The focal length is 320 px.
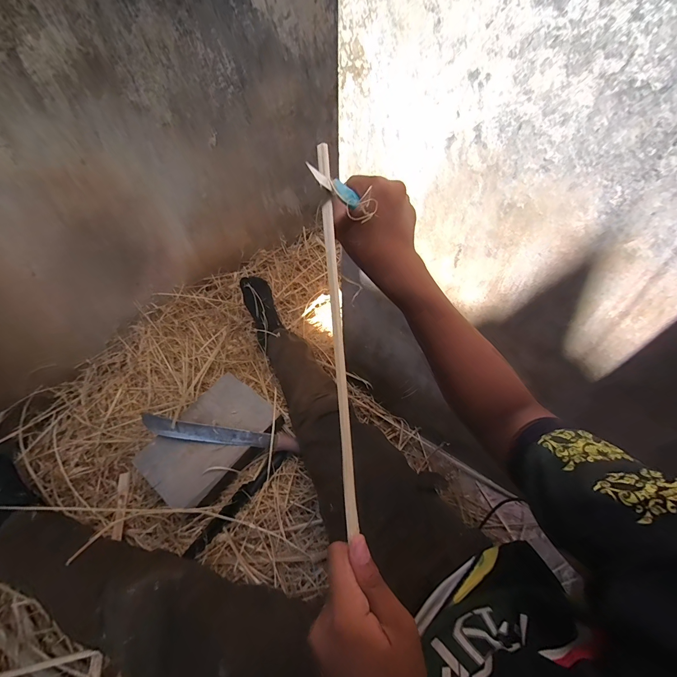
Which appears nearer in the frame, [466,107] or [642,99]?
[642,99]

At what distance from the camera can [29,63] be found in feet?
1.87

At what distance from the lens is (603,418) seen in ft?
1.68

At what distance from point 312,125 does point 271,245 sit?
0.45 meters

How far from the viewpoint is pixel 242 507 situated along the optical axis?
67.5cm

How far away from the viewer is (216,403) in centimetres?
75.0

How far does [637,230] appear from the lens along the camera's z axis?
1.092ft

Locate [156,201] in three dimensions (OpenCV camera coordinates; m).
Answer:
(-0.491, -0.369, 0.862)

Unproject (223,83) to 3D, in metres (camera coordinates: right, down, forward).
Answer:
(-0.308, -0.684, 0.857)

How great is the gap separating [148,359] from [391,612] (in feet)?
2.79

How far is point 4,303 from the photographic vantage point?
27.37 inches

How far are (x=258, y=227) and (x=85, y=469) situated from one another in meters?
0.89

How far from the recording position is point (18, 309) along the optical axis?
720mm

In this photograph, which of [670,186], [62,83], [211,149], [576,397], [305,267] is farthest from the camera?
[305,267]

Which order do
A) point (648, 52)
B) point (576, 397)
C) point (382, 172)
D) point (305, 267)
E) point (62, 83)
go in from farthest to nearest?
point (305, 267) > point (62, 83) > point (576, 397) > point (382, 172) > point (648, 52)

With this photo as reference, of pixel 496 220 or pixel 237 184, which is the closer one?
pixel 496 220

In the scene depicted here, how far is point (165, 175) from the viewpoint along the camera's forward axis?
2.777ft

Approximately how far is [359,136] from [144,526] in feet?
2.87

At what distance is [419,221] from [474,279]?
121 mm

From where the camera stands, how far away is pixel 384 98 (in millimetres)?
403

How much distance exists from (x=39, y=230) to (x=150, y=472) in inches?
22.77

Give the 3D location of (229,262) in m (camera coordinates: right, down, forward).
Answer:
(-0.390, -0.274, 1.148)

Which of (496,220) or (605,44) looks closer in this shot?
(605,44)
